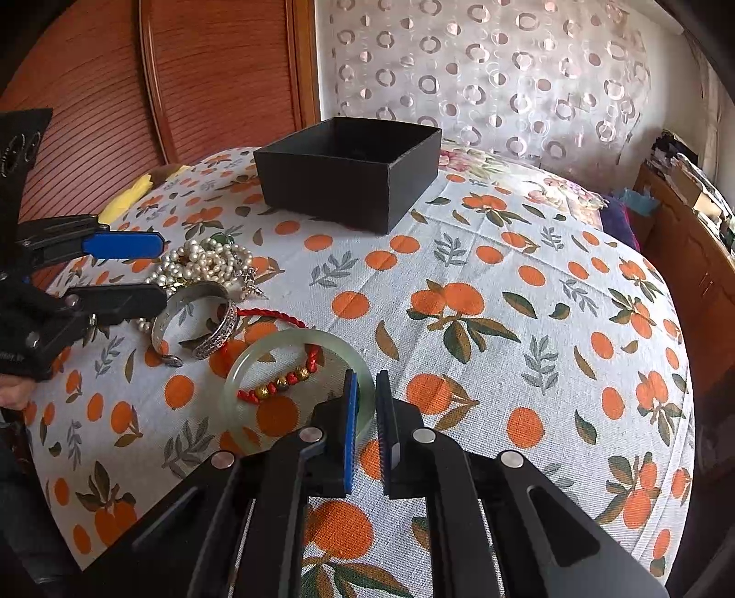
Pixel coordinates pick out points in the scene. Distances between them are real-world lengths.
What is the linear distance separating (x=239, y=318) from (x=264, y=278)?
3.4 centimetres

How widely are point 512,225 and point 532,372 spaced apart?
14.3 cm

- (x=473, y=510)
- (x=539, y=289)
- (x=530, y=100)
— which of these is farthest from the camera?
(x=530, y=100)

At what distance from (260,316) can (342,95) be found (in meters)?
2.333

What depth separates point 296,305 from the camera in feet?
0.537

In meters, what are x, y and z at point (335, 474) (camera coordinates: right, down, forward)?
(-0.008, 0.045, 0.068)

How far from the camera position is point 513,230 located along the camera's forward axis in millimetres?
211

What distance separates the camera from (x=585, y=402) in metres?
0.115

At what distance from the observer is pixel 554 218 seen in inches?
8.85

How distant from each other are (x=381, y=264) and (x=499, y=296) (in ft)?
0.261

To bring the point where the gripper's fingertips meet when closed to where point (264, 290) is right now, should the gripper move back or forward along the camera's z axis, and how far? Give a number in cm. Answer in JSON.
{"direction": "forward", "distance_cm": 4.3}

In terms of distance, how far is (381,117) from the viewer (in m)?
1.796

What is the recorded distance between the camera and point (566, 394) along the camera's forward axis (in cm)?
11.9

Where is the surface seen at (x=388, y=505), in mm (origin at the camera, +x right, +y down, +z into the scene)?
(9, 79, 95)

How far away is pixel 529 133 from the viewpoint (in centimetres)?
139.4

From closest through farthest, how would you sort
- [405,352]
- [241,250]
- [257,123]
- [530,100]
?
1. [405,352]
2. [241,250]
3. [257,123]
4. [530,100]

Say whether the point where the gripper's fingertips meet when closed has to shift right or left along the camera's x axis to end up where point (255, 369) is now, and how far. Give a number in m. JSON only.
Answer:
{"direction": "left", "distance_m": 0.058}

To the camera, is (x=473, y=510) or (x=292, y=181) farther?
(x=292, y=181)

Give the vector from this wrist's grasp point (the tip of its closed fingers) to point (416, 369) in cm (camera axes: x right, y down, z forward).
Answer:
(2.4, -0.8, 0.6)

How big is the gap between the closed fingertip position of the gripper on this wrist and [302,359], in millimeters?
37

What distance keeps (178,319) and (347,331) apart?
0.115m

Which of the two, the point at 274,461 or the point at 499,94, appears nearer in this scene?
the point at 274,461

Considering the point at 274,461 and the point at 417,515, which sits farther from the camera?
the point at 417,515

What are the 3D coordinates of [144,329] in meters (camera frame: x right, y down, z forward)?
(-0.153, 0.013, 0.151)

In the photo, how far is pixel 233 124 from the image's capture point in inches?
32.80

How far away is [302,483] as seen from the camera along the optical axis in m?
0.062

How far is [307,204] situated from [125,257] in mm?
147
